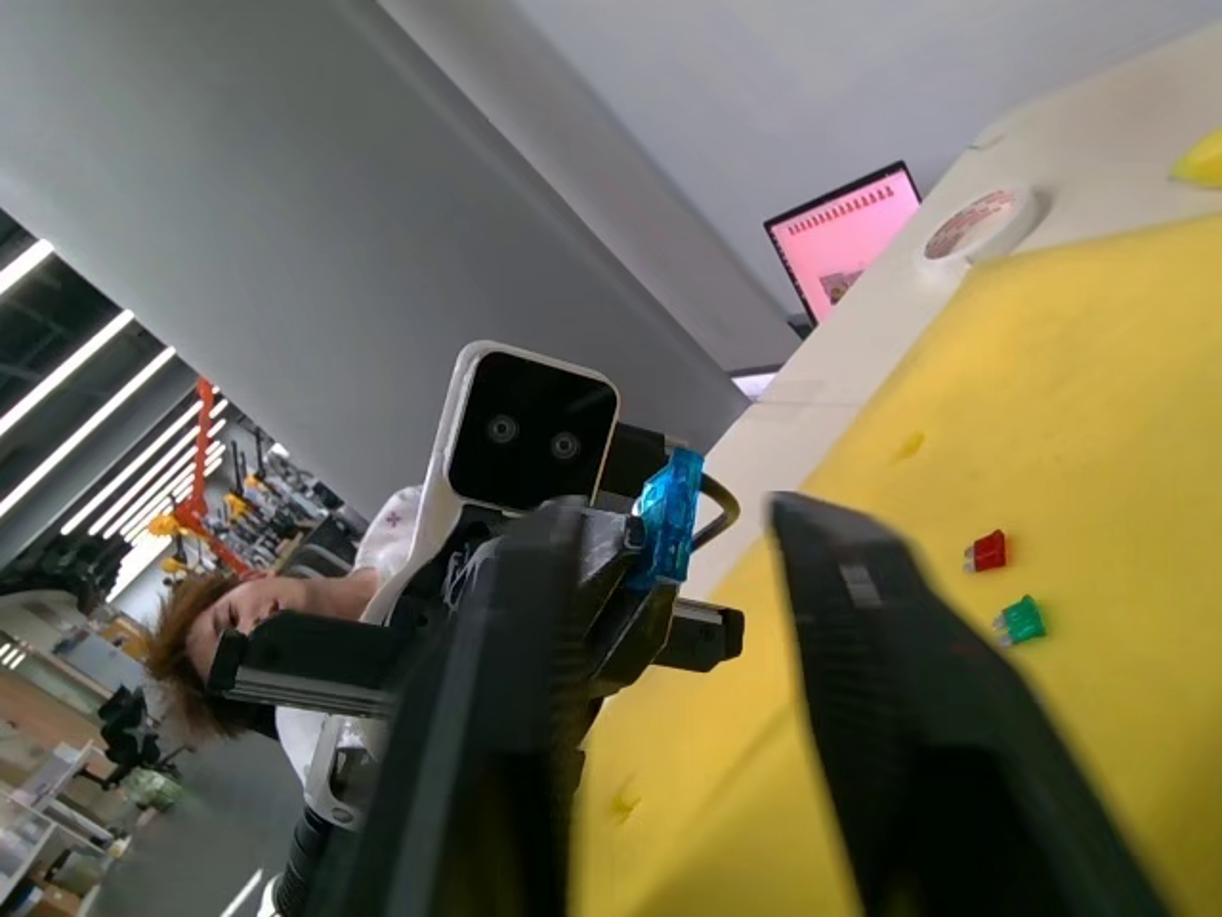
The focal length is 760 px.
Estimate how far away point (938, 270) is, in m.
0.64
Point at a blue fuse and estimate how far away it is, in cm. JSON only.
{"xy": [669, 501], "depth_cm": 10.6}
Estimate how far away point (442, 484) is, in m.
0.22
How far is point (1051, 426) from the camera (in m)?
0.37
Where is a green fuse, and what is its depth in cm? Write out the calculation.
Position in the image: (1020, 621)
Opposite edges: (996, 627), (1042, 614)
Size in pixels = √((1042 − 996)² + (627 − 614)²) = 48 px
True size ≈ 1.8 cm
Depth = focal length × true size / size in pixels = 760 × 1.8 / 48 = 28.5 cm
